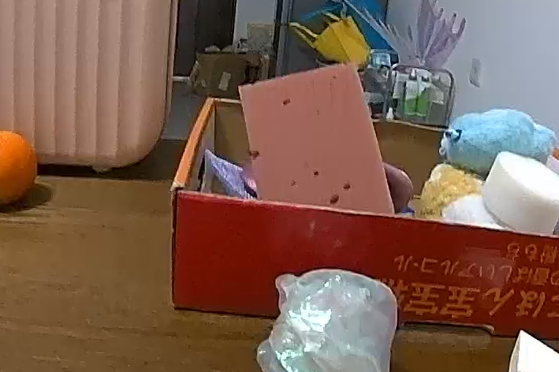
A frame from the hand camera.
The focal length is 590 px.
A horizontal scan of the image sees the pink sponge before the white foam cylinder at (524,194). At which edge, left or right, does the scan finish?
a: right b: left
=> a
From the viewpoint of someone looking back toward the camera, is the blue plush on their left or right?
a: left b: right
=> a
Turning the picture a quarter turn counterclockwise, is the white foam cylinder at (524,194) then below or above the pink sponge?
a: below b: above
=> b
